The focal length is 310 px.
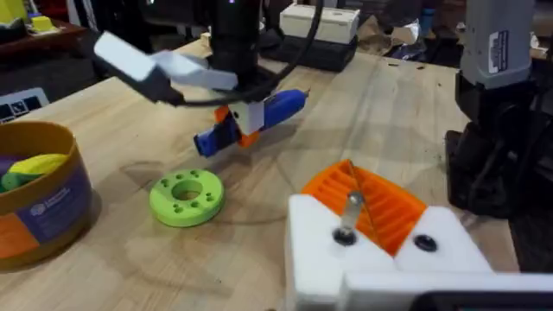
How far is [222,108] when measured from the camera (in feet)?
1.486

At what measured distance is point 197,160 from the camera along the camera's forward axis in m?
0.469

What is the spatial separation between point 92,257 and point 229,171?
0.640ft

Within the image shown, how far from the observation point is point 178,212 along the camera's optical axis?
365 millimetres

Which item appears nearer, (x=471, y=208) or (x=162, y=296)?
(x=162, y=296)

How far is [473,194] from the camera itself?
0.407 meters

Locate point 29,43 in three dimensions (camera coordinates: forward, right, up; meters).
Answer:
(1.232, -0.956, 0.451)

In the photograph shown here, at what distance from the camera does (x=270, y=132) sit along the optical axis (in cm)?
54.2

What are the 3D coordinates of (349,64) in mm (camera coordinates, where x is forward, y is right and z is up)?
(838, 201, 251)

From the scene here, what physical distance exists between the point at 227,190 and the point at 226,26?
20.2 centimetres

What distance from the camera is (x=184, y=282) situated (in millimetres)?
308

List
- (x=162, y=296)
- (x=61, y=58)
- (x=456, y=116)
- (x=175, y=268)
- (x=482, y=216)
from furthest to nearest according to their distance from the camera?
(x=61, y=58)
(x=456, y=116)
(x=482, y=216)
(x=175, y=268)
(x=162, y=296)

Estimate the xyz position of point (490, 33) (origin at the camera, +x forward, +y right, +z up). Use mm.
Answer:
(324, 223, 129)

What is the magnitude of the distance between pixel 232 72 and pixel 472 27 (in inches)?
10.56

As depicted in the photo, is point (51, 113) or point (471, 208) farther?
point (51, 113)

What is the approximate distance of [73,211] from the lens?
1.055 ft

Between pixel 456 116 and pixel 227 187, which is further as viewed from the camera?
pixel 456 116

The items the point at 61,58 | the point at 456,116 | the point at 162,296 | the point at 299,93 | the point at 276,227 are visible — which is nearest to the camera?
the point at 162,296

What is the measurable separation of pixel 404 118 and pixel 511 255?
0.312 m

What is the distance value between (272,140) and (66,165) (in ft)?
0.978

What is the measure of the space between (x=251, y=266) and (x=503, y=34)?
0.352m

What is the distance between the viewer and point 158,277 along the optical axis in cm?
31.1

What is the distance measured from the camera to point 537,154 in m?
0.360
